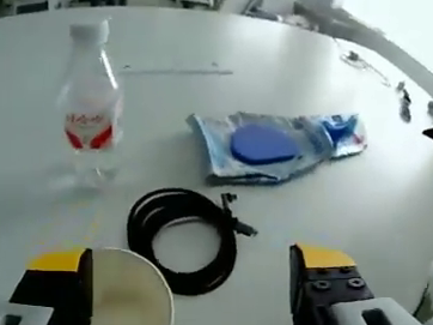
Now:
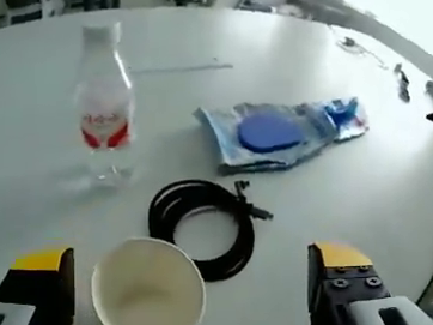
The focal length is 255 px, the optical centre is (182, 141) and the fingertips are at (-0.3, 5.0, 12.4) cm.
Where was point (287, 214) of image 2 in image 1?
[275, 229]
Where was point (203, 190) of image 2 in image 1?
[188, 199]
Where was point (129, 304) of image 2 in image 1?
[100, 316]
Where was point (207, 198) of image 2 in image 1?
[191, 208]
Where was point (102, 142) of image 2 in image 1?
[85, 143]
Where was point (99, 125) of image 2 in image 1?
[82, 125]
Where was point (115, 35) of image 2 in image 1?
[102, 34]
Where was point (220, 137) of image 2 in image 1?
[211, 146]
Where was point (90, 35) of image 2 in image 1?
[78, 32]
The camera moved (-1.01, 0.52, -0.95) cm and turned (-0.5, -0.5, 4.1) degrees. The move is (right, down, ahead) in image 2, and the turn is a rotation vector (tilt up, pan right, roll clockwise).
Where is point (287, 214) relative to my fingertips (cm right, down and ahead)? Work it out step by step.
Same point in image 1: (275, 229)
Lens distortion: too large to triangulate
Estimated depth ≈ 27.3 cm
Right of the camera ≈ 12.4 cm
Down from the camera ≈ 8.5 cm
Offset = (right, down, depth) - fingertips = (12.4, 8.5, 27.3) - (-0.3, 5.0, 12.4) = (12.7, 3.5, 14.9) cm
Would the fingertips close on that exact spot? no
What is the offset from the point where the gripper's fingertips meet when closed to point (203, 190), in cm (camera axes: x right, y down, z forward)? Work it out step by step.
Same point in image 1: (188, 199)
Lens distortion: small
Without the rotation = (188, 199) rotated by (0.5, 0.5, -4.1) degrees = (194, 196)
Disparity in x = 194 - 203 = -9 px, too small to triangulate
Estimated depth ≈ 27.8 cm
Right of the camera = (x - centre x) * depth / focal length = (203 - 182) * 27.8 / 255 = 2.3 cm
Down from the camera = (y - centre y) * depth / focal length = (190 - 141) * 27.8 / 255 = 5.3 cm
Offset = (right, down, depth) - fingertips = (2.3, 5.3, 27.8) - (-0.3, 5.0, 12.4) = (2.6, 0.3, 15.4) cm
Would the fingertips close on that exact spot? no
